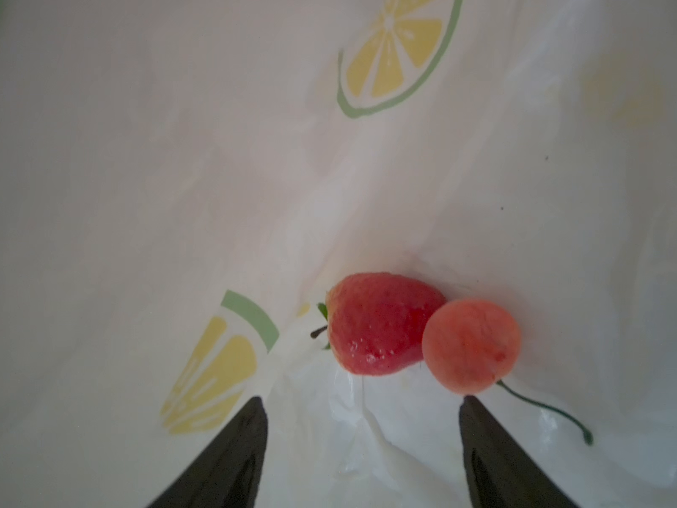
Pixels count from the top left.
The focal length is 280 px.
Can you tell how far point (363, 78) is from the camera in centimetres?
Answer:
20.4 centimetres.
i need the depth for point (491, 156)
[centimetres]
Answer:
13.3 centimetres.
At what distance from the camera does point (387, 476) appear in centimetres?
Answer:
20.6 centimetres.
